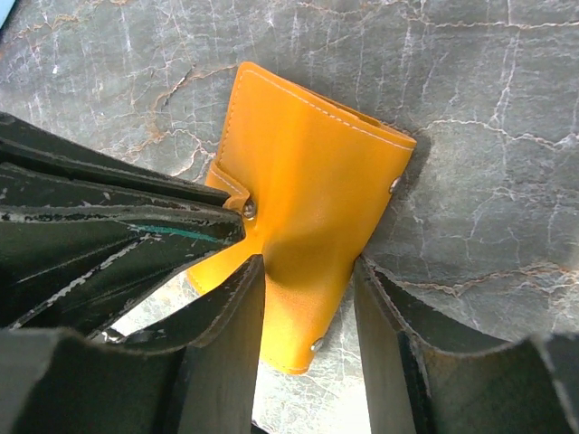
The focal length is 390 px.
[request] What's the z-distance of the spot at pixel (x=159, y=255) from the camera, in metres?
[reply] approximately 0.134 metres
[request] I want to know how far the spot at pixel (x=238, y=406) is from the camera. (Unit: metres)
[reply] approximately 0.093 metres
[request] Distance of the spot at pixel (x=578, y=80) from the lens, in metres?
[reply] approximately 0.103 metres
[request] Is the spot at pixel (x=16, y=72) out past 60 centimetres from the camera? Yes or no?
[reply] no
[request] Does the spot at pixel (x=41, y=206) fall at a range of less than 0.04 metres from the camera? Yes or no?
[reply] no
